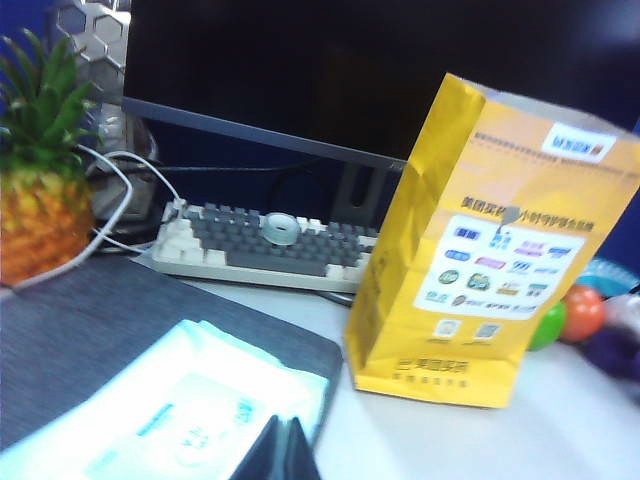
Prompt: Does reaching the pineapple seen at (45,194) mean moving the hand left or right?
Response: Left

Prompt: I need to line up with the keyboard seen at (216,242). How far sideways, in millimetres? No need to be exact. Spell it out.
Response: One hundred twenty-three millimetres to the left

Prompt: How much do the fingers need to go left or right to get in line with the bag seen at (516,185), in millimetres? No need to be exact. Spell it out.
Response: One hundred thirty-seven millimetres to the right

